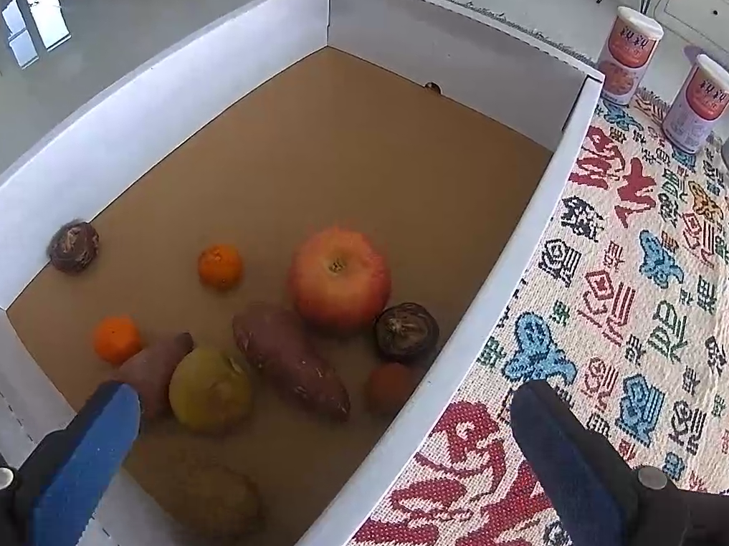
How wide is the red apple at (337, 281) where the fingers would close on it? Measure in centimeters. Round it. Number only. 6
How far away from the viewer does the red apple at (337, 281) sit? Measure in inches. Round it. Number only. 10
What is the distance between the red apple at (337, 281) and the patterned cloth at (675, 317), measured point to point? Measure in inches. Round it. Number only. 12
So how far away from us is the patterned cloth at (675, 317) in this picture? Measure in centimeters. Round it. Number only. 29
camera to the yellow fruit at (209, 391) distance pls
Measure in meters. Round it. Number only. 0.23
